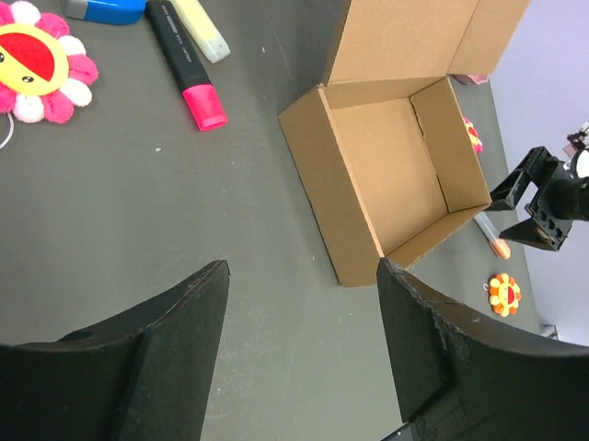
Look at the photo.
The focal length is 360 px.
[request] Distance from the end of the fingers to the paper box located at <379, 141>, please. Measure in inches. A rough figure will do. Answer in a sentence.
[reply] I estimate 13 inches.
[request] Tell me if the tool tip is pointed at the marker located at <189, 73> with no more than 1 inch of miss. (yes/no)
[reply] No.
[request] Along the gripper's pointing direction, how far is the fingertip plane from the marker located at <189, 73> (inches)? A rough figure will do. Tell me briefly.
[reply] 7 inches along the approach axis.
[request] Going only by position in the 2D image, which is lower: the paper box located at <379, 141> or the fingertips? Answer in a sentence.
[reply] The fingertips are lower in the 2D image.
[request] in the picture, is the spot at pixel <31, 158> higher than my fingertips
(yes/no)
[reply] Yes.
